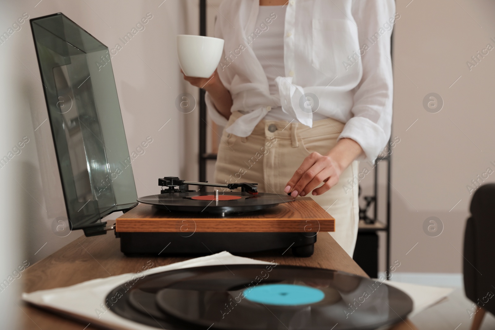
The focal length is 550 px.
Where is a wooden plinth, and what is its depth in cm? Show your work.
Location: (231, 223)
Edge pixels: (117, 222), (333, 219)
Size in the image = sqrt((333 - 117)^2 + (222 - 219)^2) = 216 px
Real size ≈ 37.1 cm
Distance from the camera = focal length * real size / size in the image = 550 * 37.1 / 216 = 94.5 cm
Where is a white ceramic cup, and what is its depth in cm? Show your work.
Location: (199, 54)
Edge pixels: (177, 51), (220, 58)
Size in the image = sqrt((220 - 177)^2 + (58 - 51)^2) = 44 px
Real size ≈ 9.8 cm
Distance from the camera = focal length * real size / size in the image = 550 * 9.8 / 44 = 122.5 cm
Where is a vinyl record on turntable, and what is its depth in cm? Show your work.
Location: (215, 205)
Edge pixels: (137, 200), (293, 199)
Size in the image = sqrt((293 - 137)^2 + (200 - 199)^2) = 156 px
Real size ≈ 29.1 cm
Distance from the camera = focal length * real size / size in the image = 550 * 29.1 / 156 = 102.6 cm
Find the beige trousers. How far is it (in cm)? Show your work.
Location: (283, 163)
Edge pixels: (224, 130), (358, 206)
Size in the image = sqrt((358 - 224)^2 + (206 - 130)^2) = 154 px
Real size ≈ 41.2 cm
Distance from the camera = focal length * real size / size in the image = 550 * 41.2 / 154 = 147.1 cm
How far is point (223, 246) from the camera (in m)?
0.94
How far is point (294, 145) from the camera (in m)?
1.44
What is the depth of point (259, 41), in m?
1.59
